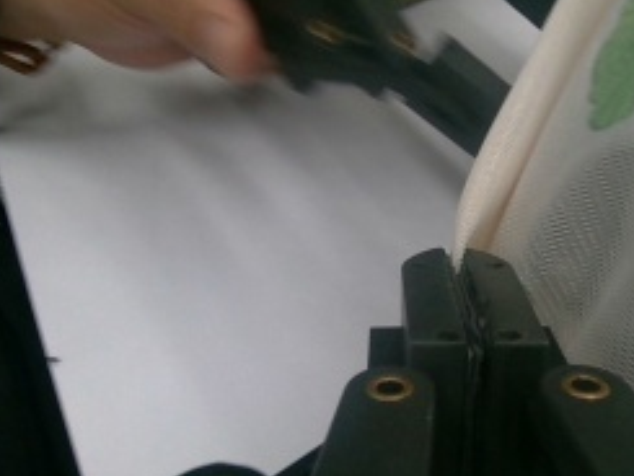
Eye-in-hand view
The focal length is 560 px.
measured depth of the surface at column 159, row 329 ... 21 cm.
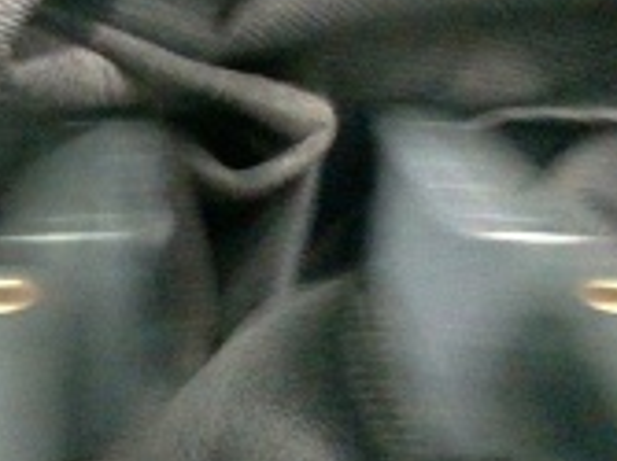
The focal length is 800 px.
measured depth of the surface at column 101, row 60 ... 12 cm.
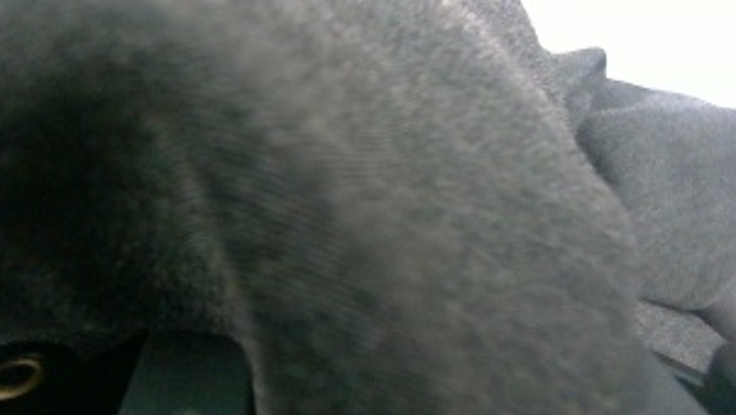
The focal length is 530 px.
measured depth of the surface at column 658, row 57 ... 33 cm.
